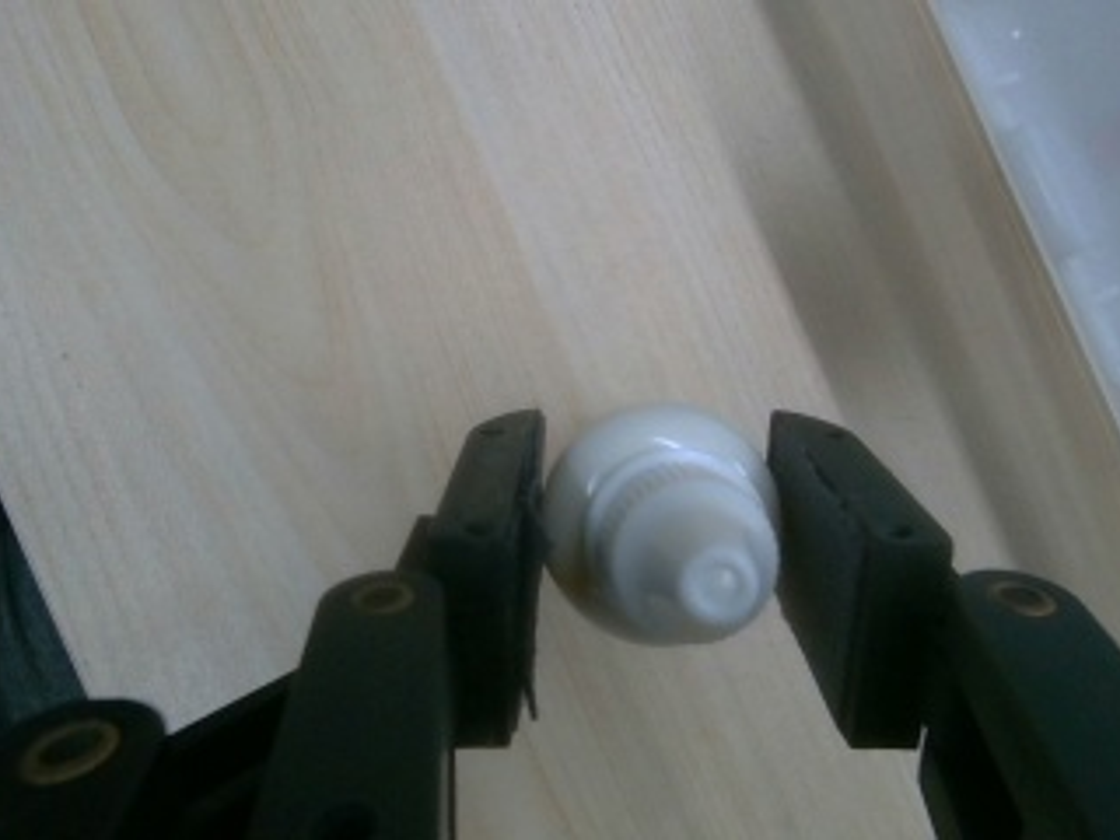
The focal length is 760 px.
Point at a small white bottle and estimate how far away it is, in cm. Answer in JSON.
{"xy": [659, 498], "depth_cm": 8.2}
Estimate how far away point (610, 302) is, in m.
0.16
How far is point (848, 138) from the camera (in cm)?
16.3
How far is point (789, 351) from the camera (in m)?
0.16
